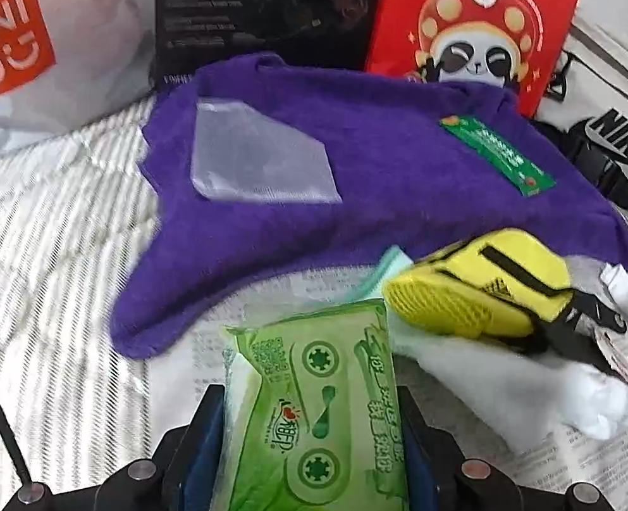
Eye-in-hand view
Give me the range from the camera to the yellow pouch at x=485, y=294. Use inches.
5.8
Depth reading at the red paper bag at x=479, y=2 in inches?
12.4
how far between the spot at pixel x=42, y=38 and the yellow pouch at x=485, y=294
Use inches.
12.7
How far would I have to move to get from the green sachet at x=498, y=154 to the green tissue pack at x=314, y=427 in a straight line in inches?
13.2
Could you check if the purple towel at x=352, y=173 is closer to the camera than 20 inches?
Yep
